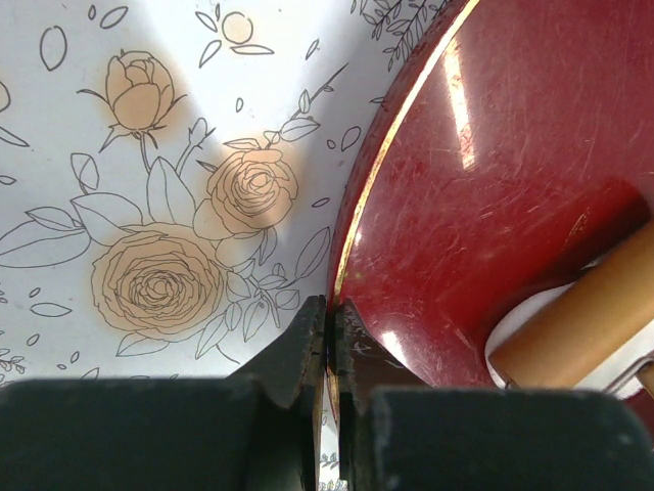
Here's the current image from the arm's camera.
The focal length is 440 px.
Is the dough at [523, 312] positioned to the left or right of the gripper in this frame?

Right

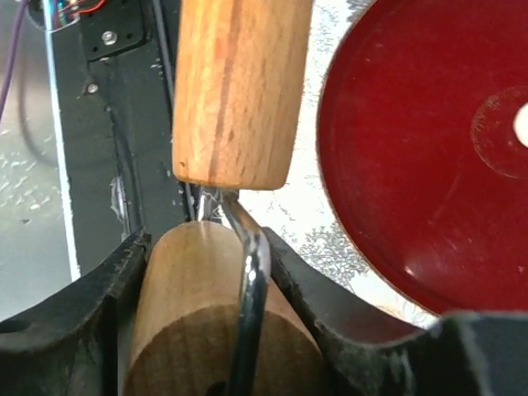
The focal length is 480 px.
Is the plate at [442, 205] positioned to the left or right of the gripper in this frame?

Right

